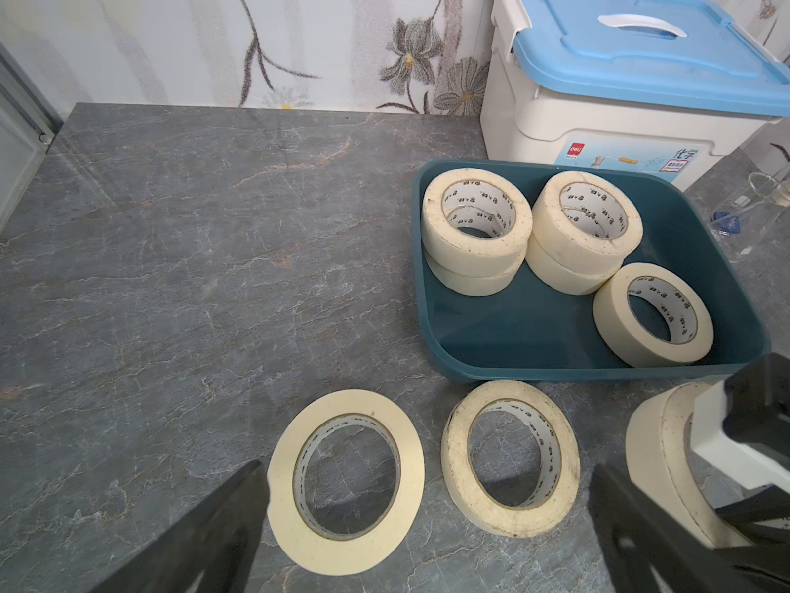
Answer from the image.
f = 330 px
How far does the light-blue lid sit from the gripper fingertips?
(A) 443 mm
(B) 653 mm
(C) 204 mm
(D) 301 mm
(A)
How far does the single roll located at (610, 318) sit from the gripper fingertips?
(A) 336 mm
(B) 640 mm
(A)
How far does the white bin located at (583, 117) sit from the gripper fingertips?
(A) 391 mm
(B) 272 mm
(A)
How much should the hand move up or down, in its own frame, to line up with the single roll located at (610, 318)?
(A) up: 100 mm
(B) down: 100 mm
(B)
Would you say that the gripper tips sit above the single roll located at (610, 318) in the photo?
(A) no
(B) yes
(A)
